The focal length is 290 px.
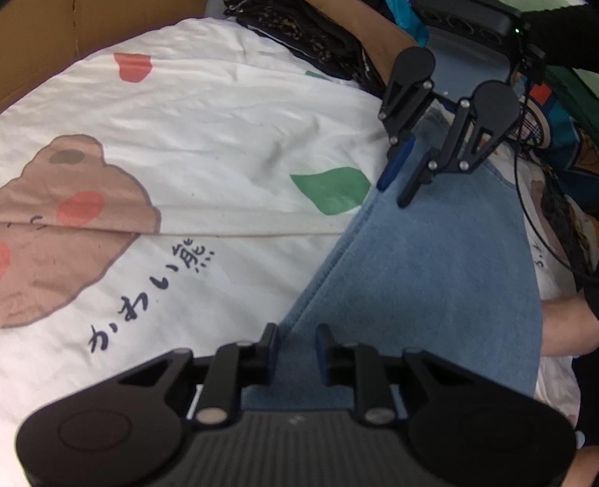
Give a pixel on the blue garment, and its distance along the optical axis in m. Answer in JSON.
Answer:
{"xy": [427, 270], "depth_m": 0.210}

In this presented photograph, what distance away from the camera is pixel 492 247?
0.838 feet

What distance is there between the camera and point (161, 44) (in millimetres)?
276

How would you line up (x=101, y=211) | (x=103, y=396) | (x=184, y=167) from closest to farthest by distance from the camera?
(x=103, y=396), (x=101, y=211), (x=184, y=167)

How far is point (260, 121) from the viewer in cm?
24.9

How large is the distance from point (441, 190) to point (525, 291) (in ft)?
0.479

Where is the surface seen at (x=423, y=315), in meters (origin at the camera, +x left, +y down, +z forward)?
(-0.086, 0.049, 0.181)

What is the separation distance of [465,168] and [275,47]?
11.76 inches

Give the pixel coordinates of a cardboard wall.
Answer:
(66, 33)

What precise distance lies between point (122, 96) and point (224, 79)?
11.3 centimetres

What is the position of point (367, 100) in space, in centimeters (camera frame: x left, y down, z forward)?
(-8.5, -18.0, 32.0)

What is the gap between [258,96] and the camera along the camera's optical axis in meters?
0.269

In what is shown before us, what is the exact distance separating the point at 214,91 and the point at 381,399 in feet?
0.972

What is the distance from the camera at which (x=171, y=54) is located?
270 millimetres

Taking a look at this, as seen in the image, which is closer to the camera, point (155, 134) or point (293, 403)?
point (293, 403)

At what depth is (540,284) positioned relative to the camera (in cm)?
25.7

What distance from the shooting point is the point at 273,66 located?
0.311 meters

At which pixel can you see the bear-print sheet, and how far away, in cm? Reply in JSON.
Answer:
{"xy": [206, 126], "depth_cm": 22.7}

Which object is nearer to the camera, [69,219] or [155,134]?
[69,219]

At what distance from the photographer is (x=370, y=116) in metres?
0.307
